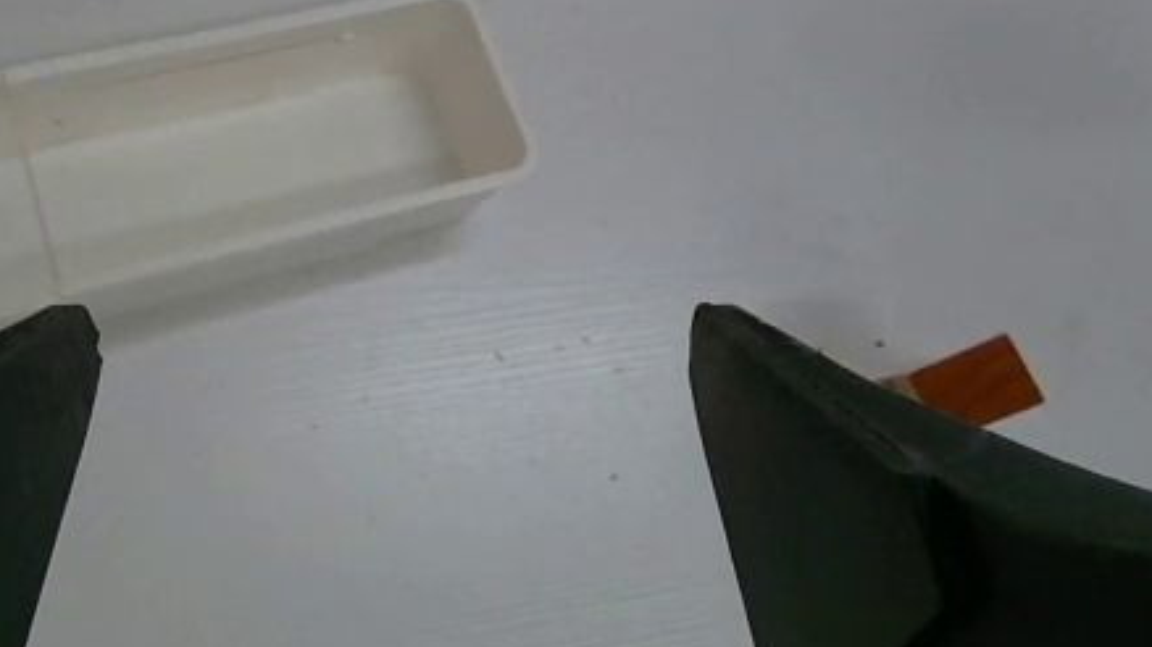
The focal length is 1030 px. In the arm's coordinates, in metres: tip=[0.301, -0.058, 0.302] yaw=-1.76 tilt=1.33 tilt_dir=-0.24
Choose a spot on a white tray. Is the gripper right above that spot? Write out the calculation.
White tray: at (151, 172)
Going straight down, the gripper lands at: (239, 559)
Gap right in the image ≈ -0.053 m
Gap up in the image ≈ 0.163 m
Image right, in the arm's axes = (cos(yaw), sin(yaw)) = (cos(-1.76), sin(-1.76)) = (-0.188, -0.982)
Image up, in the arm's axes = (-sin(yaw), cos(yaw)) = (0.982, -0.188)
Move = gap right × image right + gap up × image up = -0.053 × (-0.188, -0.982) + 0.163 × (0.982, -0.188) = (0.170, 0.021) m
New position = tip + move = (0.301, -0.058) + (0.170, 0.021) = (0.471, -0.037) m
Length of the move = √(0.170² + 0.021²) = 0.171 m
Lined up (within 0.02 m)? 0.171 ≥ 0.02, so no
